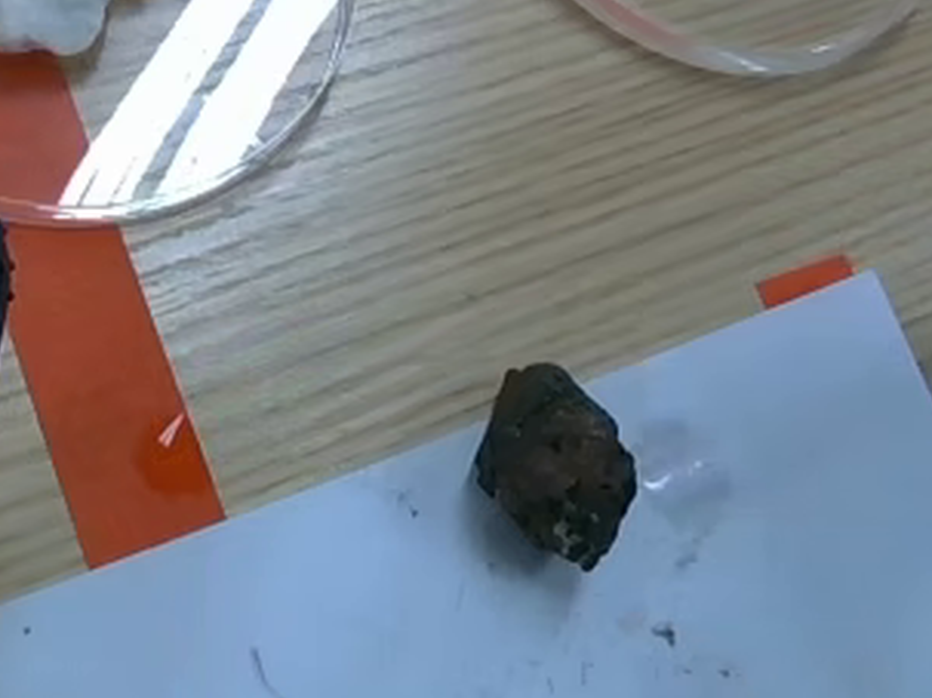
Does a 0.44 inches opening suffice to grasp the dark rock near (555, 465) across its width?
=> nope
